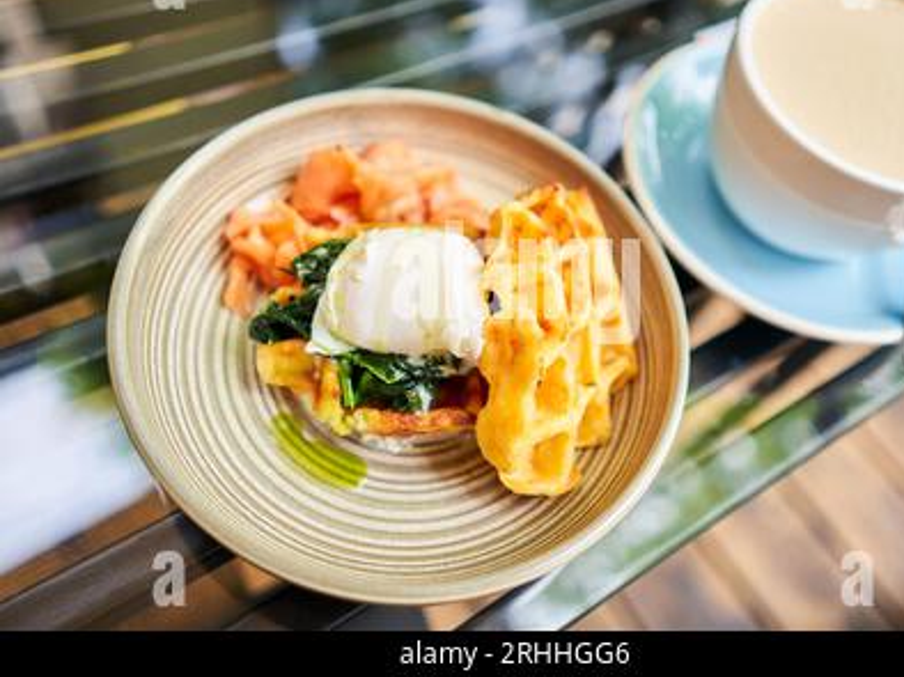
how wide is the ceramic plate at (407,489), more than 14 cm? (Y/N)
Y.

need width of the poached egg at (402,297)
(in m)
0.061 m.

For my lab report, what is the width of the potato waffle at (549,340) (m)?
0.056 m.

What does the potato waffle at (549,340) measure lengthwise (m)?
0.117 m.

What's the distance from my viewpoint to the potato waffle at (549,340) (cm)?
52.2 cm.

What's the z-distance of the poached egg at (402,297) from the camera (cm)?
52.0 cm.

